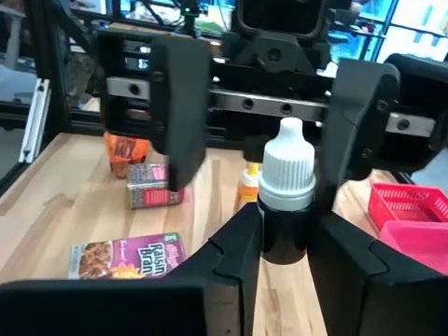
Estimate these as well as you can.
> If the robot turns its camera a little to the right, does the red box located at (401, 202) move toward the middle of the view?
A: no
B: yes
B
> Turning the picture 90 degrees anticlockwise into portrait, which half would hold the red box located at (401, 202), the bottom or top?
A: top
B: bottom
A
